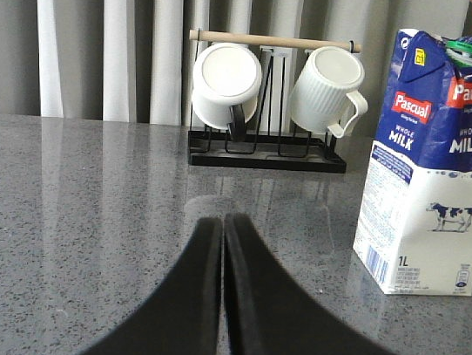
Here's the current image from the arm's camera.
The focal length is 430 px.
If I flick the cup sideways toward whichever left-or-right border of the image is closest, does it go right or left?
Answer:
right
A card covers exactly one half of the image, left or right. Which half must it be if the cup is hidden?
Answer:
right
